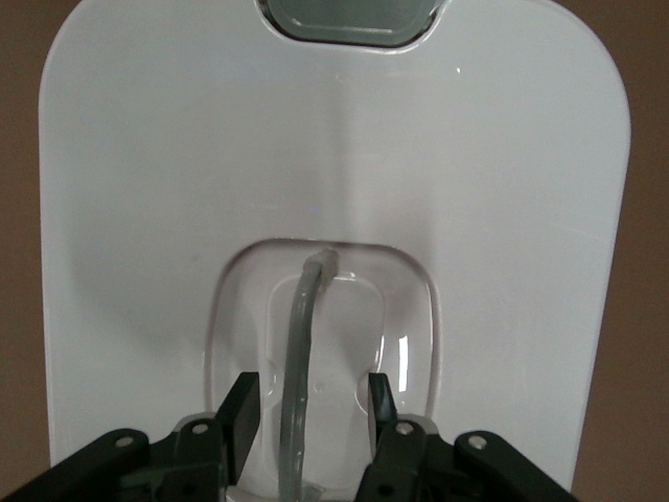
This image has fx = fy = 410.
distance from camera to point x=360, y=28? It's about 14.4 cm away.
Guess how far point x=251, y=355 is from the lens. Depth: 16.7 cm.
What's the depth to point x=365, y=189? The depth is 15.6 cm.
